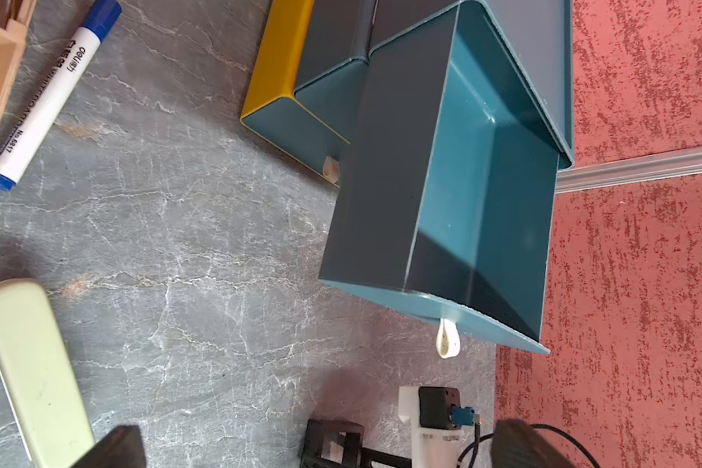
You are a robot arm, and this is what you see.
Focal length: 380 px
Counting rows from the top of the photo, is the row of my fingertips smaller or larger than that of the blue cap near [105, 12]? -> larger
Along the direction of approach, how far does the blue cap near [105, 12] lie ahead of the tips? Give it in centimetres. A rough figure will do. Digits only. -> 24
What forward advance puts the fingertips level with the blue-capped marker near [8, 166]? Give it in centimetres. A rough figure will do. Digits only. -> 15
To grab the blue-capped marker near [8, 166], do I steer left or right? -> left
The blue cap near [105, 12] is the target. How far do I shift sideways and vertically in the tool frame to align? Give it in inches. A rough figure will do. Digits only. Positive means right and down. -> (-6, -4)
